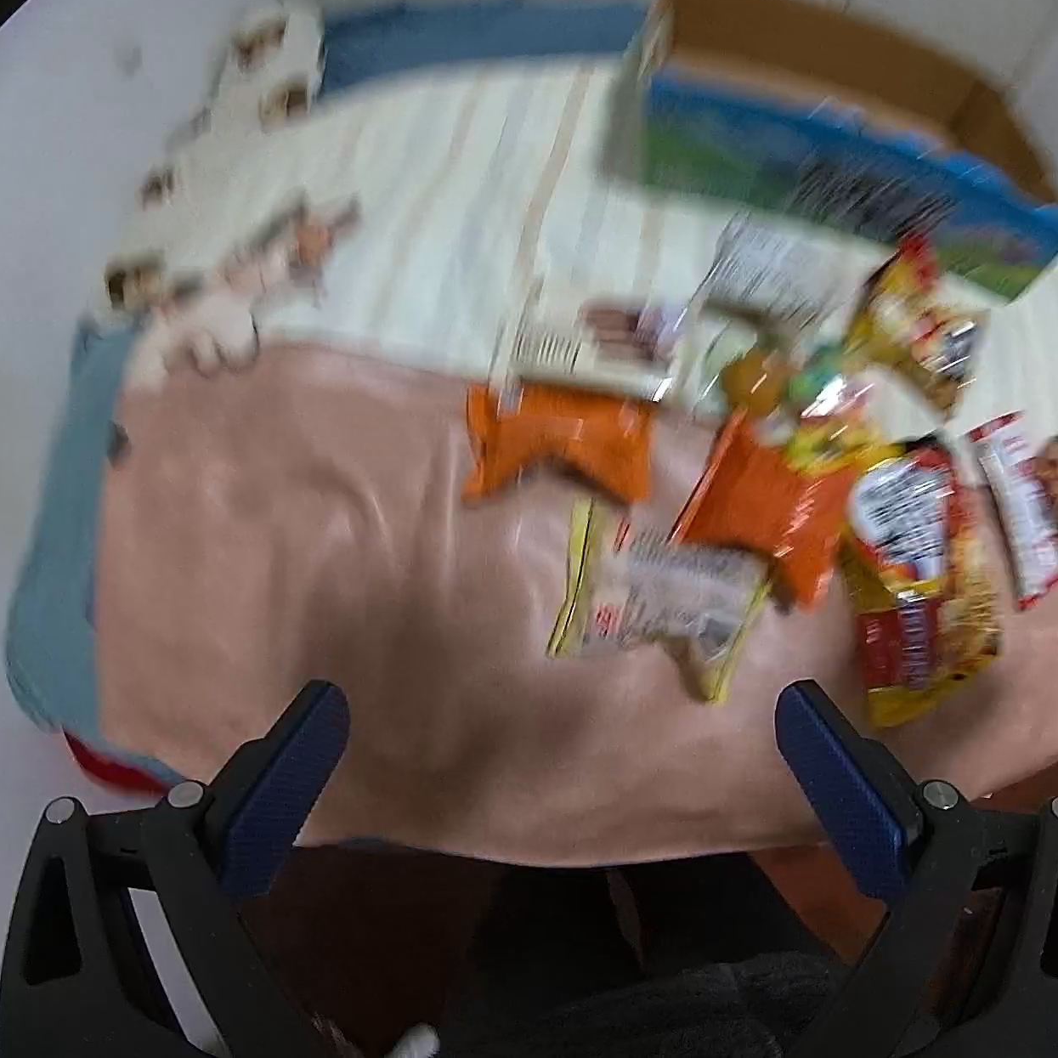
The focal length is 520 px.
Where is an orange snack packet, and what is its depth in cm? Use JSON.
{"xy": [600, 434], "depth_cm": 25.0}
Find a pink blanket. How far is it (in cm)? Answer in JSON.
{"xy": [289, 530], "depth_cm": 25.7}
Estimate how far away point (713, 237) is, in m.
0.253
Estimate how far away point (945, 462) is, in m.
0.248
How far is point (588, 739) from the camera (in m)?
0.245
